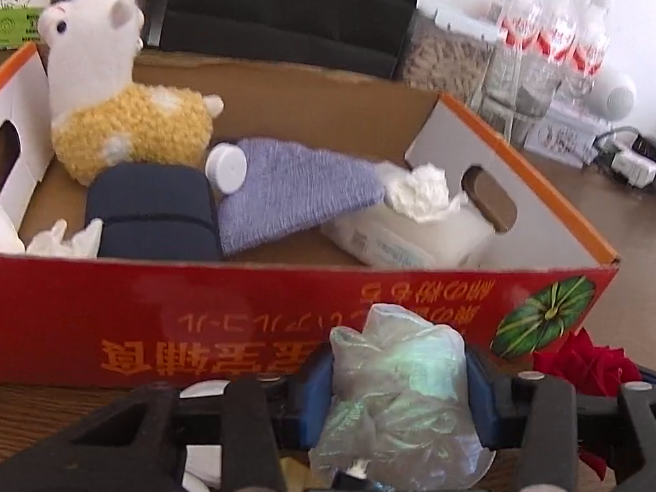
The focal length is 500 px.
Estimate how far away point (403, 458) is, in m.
0.124
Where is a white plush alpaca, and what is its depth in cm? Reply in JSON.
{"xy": [109, 121], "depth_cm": 24.0}
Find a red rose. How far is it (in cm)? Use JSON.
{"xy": [594, 368], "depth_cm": 18.5}
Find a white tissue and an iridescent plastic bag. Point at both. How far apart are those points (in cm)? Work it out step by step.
White tissue: at (417, 195), depth ≈ 25.7 cm
Iridescent plastic bag: at (399, 413), depth ≈ 12.6 cm
Gap across the image ≈ 6.9 cm
Depth gap = 25.7 - 12.6 = 13.1 cm
Distance = √(gap across the image² + depth gap²) = √(6.9² + 13.1²) = 14.8 cm
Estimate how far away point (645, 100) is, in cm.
74.2
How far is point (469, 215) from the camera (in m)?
0.282
